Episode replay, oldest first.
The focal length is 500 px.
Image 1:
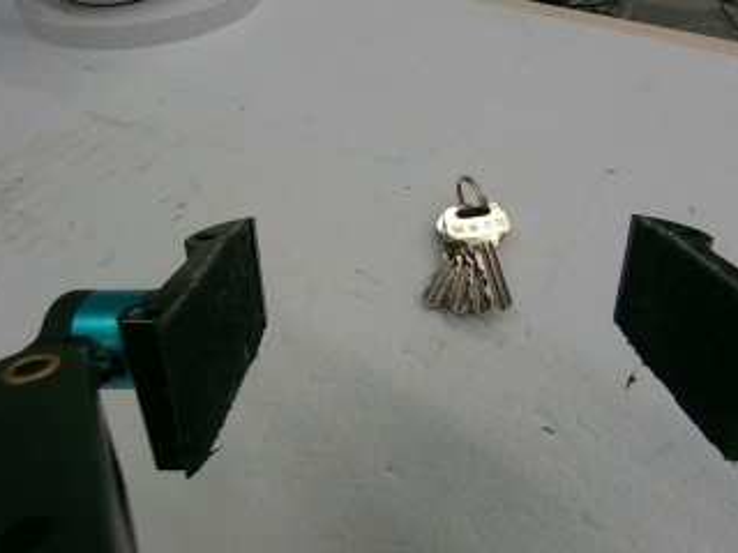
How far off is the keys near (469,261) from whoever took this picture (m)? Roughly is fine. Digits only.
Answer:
0.18
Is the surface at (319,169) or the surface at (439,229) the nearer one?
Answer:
surface at (439,229)
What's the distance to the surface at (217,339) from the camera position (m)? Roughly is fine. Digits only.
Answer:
0.09
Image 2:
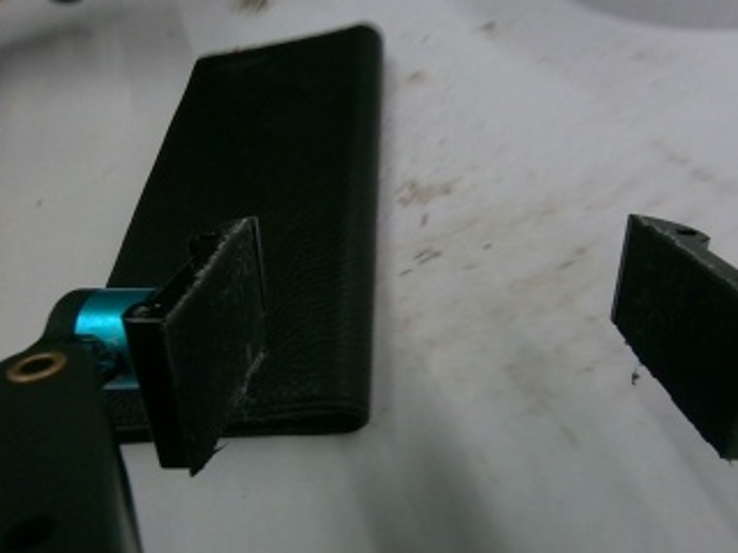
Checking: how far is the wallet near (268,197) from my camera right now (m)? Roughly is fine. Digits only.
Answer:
0.18
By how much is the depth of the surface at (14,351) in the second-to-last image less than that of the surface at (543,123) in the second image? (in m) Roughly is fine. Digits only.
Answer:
0.03
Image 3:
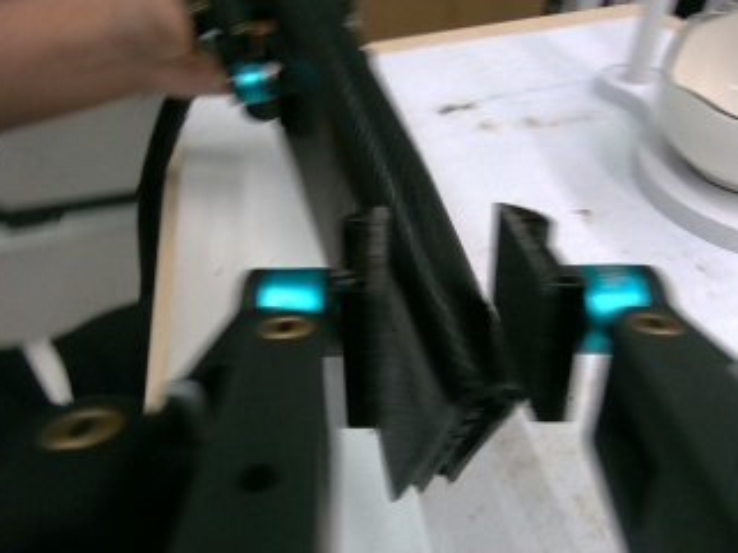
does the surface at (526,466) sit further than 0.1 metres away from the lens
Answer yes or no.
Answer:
yes
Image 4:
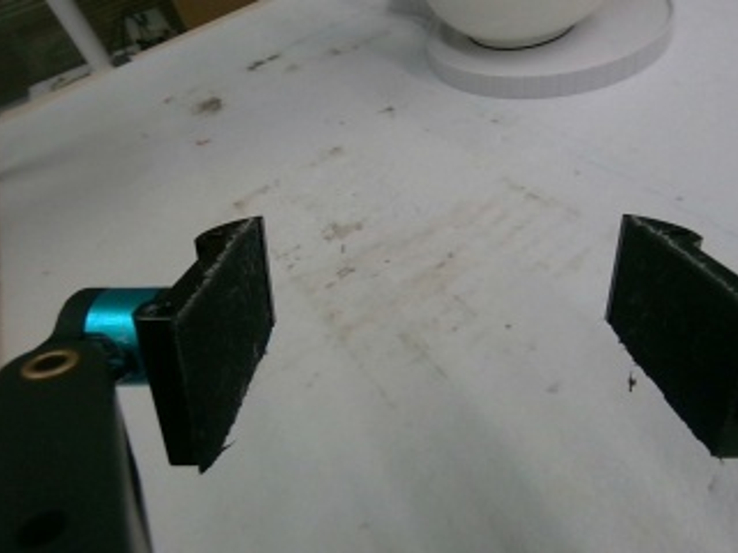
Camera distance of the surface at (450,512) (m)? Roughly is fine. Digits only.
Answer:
0.16
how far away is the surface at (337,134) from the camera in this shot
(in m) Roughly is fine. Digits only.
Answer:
0.33
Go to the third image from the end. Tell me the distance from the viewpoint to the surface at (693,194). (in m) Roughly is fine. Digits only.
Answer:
0.16
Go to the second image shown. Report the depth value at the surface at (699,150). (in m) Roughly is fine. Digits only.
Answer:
0.17
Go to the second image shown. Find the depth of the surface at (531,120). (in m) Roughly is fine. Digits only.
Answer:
0.20
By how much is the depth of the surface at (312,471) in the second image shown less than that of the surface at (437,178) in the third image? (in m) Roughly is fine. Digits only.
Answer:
0.22
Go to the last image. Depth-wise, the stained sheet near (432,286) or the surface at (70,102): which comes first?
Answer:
stained sheet near (432,286)
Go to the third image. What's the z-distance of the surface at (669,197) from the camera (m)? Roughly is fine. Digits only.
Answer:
0.30
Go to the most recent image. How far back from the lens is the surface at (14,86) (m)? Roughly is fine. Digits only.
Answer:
2.40
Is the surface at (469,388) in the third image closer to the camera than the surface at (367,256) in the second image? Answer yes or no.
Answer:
yes
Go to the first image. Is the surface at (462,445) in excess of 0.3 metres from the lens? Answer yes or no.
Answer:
no
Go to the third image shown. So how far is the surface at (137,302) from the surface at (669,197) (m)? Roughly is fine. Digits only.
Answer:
0.40
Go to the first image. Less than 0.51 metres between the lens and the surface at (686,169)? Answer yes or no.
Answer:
yes
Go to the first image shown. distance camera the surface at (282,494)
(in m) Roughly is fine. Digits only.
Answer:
0.13
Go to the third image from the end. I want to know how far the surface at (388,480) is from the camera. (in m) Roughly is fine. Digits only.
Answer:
0.13
